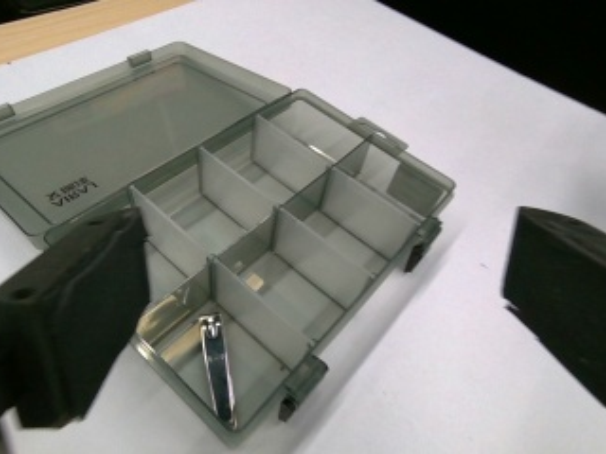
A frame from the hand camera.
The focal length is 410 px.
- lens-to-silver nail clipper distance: 209 millimetres
